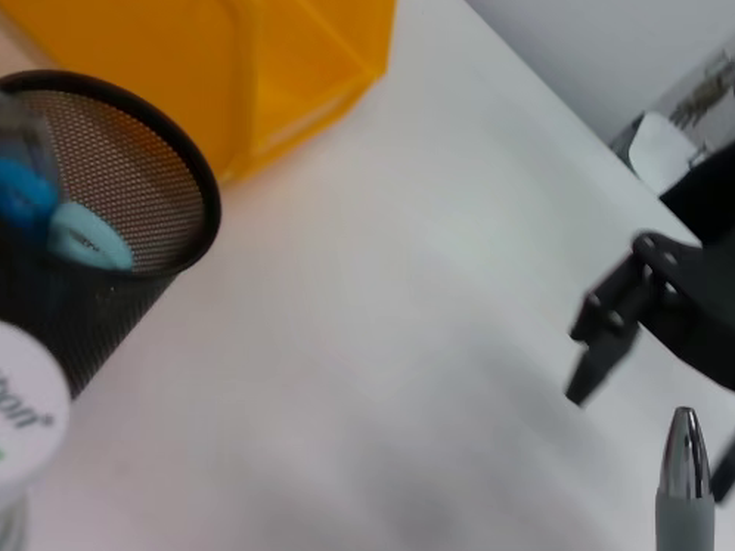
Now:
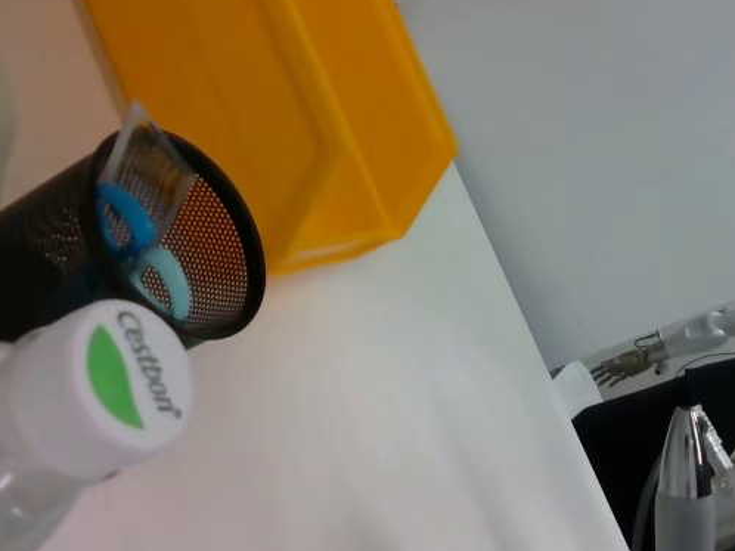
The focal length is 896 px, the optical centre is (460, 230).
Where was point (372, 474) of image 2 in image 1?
[446, 317]
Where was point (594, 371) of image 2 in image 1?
[672, 117]
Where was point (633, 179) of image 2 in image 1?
out of view
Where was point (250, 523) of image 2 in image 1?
[333, 412]
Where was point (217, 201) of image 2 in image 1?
[135, 122]
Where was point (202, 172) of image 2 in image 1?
[103, 97]
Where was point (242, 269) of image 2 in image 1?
[191, 185]
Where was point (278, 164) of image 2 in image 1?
[204, 52]
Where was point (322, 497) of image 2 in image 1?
[400, 358]
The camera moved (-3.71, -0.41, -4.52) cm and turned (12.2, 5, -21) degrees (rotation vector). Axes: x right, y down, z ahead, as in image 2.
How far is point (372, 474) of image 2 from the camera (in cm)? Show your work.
Match in image 1: (446, 317)
Lens distortion: small
Without the rotation = (446, 317) rotated by (-12.2, -5, 21) degrees = (299, 487)
Disparity in x = 299 - 372 = -73 px
Pixels from centre = 299 - 460 = -161 px
Depth = (focal length * move right - pixels from centre * move ahead) / disparity = (896 * (-3.71) - (-161) * (-4.52)) / (-73) = (-3324.16 - 727.72) / (-73) = -4051.88 / (-73) = 55.5 cm
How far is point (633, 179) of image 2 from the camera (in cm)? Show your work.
Match in image 1: out of view, so can't triangulate
Depth: about 85.1 cm
